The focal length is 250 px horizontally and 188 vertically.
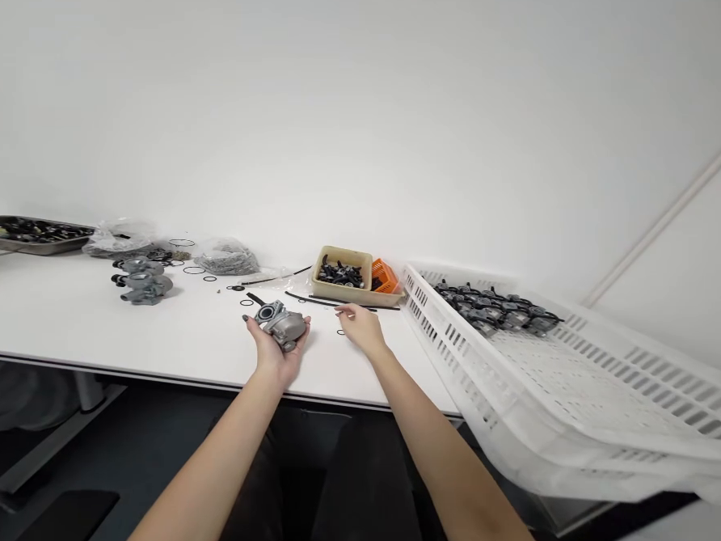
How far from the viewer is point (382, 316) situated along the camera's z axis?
74.2cm

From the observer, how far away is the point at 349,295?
0.660m

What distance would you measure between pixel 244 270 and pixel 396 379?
54.0cm

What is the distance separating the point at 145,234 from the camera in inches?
24.74

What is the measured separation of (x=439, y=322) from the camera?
529 millimetres

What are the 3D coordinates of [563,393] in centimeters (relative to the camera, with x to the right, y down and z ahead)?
(37.6, 30.3, 51.3)

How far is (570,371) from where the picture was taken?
59.7cm

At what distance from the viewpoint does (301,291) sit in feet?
2.177

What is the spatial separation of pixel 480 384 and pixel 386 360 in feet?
0.475

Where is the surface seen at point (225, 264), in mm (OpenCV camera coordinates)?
(-359, -20, 637)

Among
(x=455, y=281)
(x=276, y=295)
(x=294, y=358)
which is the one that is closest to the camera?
(x=294, y=358)

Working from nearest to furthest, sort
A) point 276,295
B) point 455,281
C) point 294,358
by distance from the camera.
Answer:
point 294,358 < point 276,295 < point 455,281

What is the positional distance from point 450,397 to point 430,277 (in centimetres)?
47.4

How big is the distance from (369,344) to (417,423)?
128 millimetres

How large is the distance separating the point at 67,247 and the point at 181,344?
505mm

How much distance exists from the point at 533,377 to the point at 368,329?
1.270 feet

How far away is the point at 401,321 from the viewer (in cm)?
67.7

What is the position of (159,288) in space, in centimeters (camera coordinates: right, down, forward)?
(-40.4, 4.8, 47.0)

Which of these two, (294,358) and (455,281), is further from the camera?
(455,281)

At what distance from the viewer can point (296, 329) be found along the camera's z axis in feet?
1.280

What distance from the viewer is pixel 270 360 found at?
1.136ft

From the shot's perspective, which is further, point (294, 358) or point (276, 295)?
point (276, 295)
